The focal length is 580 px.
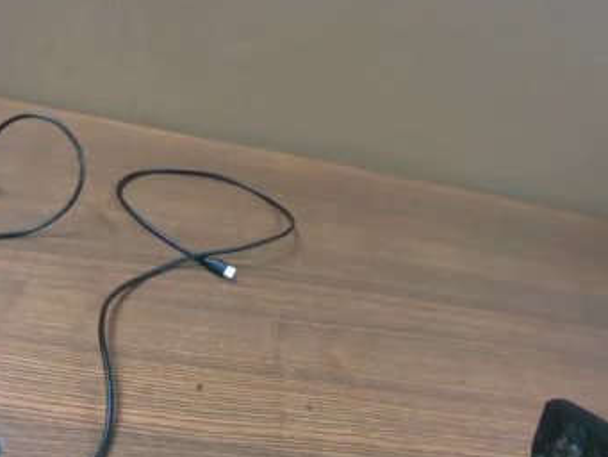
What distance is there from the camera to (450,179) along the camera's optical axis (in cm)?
68.9

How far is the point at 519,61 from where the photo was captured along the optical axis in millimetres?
621

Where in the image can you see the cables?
[107,363]

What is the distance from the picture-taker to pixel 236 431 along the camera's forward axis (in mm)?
306

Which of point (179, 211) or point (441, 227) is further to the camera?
point (441, 227)

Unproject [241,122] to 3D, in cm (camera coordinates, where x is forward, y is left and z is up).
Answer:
(62.4, 6.8, 11.5)

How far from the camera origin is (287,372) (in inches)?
13.93

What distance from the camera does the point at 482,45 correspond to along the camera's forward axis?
0.607m

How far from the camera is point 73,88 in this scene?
0.584m

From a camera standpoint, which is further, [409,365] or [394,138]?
[394,138]

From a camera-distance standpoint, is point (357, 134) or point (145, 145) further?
point (357, 134)

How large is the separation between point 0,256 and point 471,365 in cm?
32.6

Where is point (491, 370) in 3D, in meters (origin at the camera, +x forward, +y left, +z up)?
(0.410, -0.129, -0.098)

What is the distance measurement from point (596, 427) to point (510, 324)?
0.405 meters

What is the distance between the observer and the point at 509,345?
0.440 meters

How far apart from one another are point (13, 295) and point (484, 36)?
0.505 meters

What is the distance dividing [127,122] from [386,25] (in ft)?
0.929

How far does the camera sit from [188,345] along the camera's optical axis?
1.144 feet
